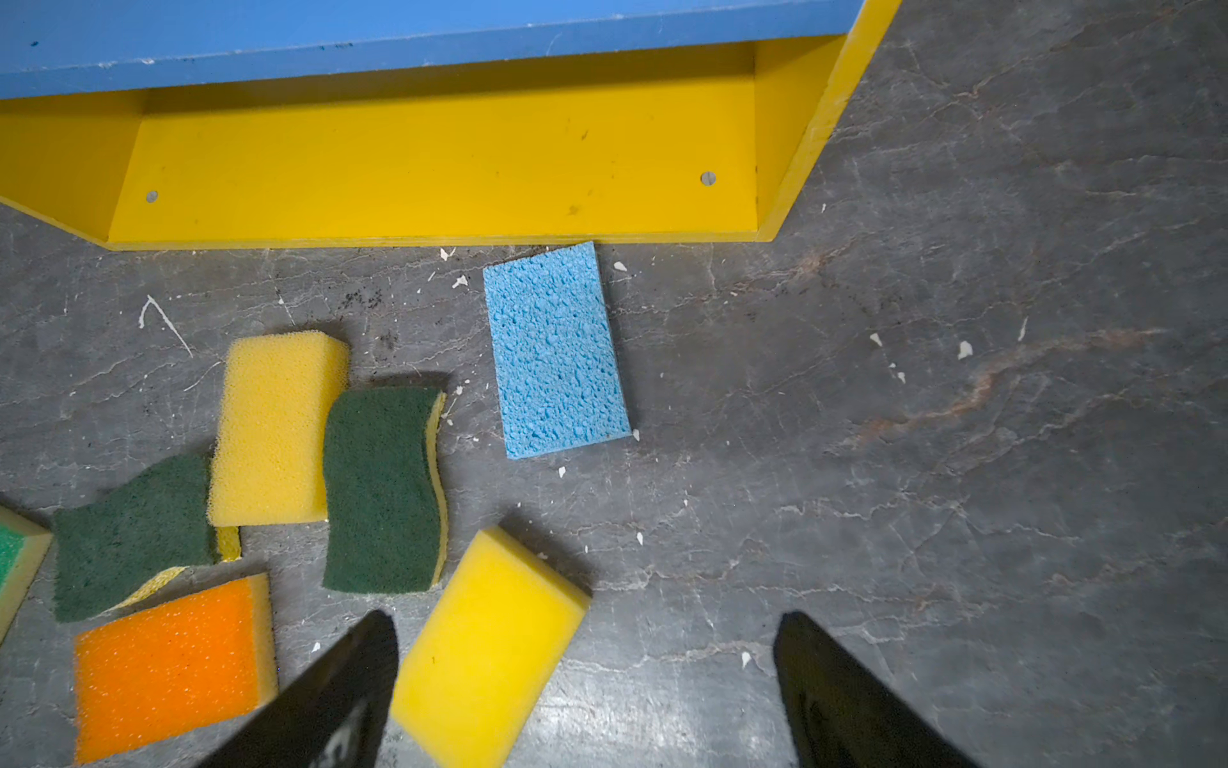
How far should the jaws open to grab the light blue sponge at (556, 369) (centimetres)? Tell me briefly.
The real-world width of the light blue sponge at (556, 369) is close to 7.4 centimetres.
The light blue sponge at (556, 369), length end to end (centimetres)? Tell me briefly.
Taking its longest dimension, the light blue sponge at (556, 369) measures about 11.8 centimetres.
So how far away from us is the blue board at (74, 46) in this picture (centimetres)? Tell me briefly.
The blue board at (74, 46) has a depth from the camera of 18.6 centimetres.
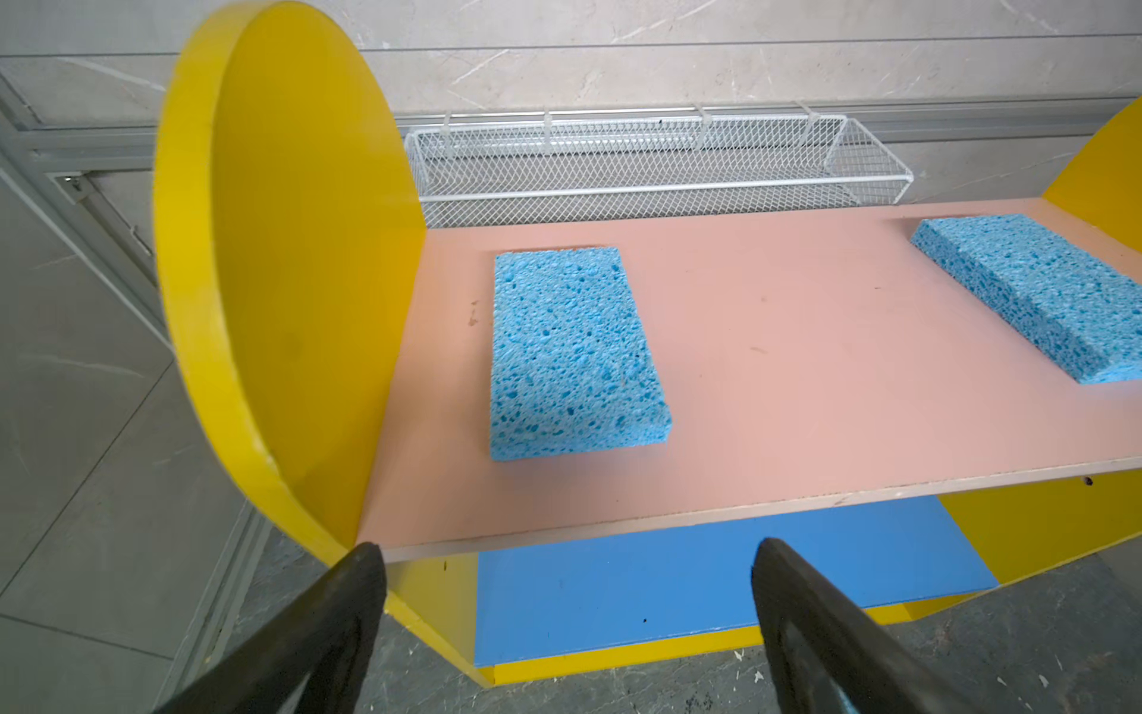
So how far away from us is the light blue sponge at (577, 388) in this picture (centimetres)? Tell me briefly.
The light blue sponge at (577, 388) has a depth from the camera of 17.5 centimetres.
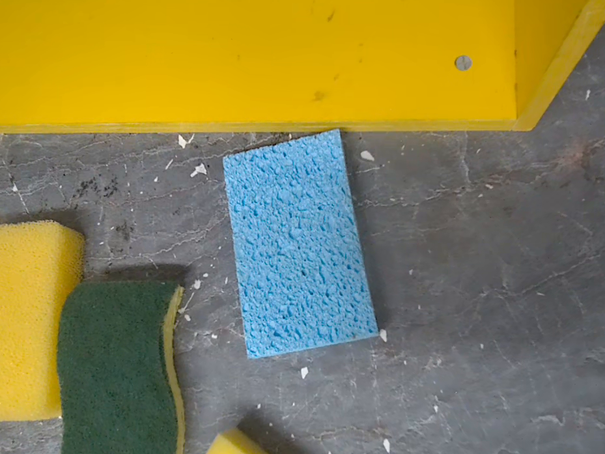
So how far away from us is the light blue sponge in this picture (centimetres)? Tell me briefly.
The light blue sponge has a depth from the camera of 25.3 centimetres.
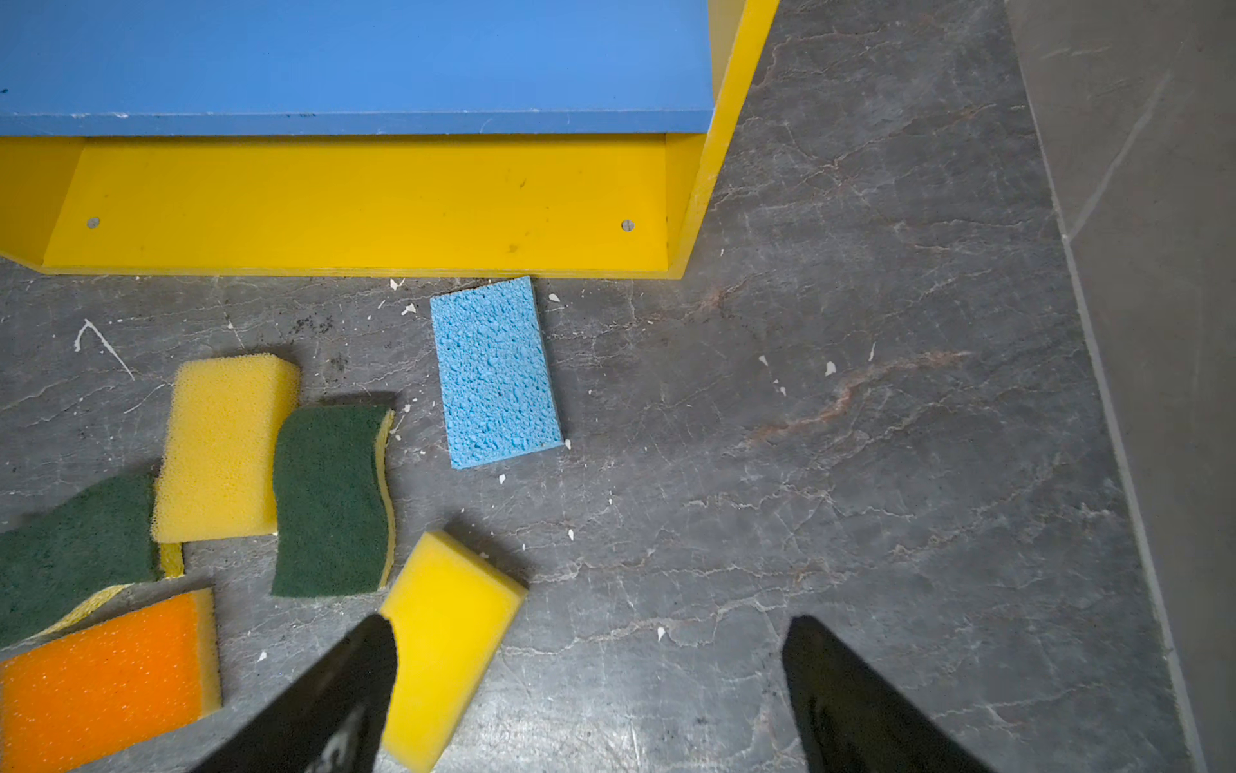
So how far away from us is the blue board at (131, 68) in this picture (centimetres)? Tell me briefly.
The blue board at (131, 68) has a depth from the camera of 21.0 centimetres.
